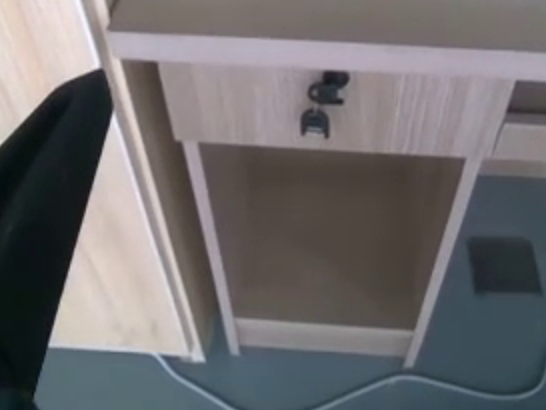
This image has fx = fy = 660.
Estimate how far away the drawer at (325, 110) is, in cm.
56.2
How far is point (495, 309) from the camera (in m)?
1.069
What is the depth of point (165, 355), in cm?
101.6
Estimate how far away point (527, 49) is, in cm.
48.9
